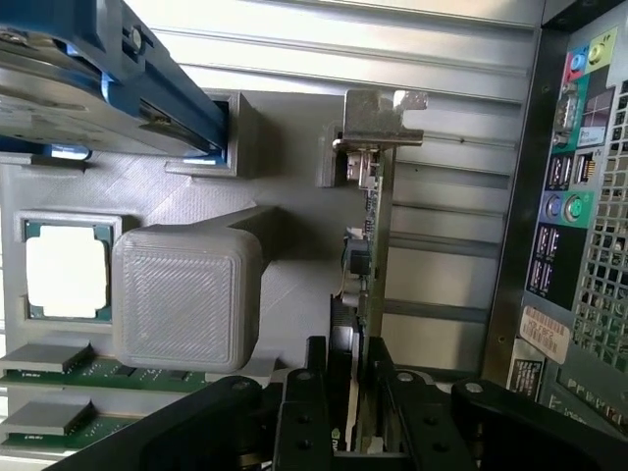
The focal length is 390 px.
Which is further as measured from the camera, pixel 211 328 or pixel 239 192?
pixel 239 192

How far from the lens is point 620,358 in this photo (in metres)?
0.141

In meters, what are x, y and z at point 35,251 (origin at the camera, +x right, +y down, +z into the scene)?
(-0.146, 0.006, 0.201)

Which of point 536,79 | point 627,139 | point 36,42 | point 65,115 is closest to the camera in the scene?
point 36,42

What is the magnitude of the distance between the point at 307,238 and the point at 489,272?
0.350 ft

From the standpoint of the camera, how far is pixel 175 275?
74 mm

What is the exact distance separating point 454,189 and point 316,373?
0.488 feet

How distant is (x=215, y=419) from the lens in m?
0.091

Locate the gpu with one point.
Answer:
[367,231]

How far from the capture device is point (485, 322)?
0.724 feet

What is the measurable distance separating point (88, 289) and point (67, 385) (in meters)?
0.050

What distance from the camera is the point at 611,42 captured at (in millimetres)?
162

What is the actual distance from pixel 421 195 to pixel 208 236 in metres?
0.166

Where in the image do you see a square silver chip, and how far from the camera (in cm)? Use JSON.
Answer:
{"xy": [66, 271], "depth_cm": 20.2}

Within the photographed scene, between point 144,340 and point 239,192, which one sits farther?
point 239,192

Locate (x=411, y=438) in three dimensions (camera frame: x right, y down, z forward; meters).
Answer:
(0.020, 0.040, 0.077)

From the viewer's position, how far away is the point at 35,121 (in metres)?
0.130

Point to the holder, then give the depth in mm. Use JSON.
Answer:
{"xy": [294, 279], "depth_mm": 217}

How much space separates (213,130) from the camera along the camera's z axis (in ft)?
0.503

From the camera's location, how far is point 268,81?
0.212 m
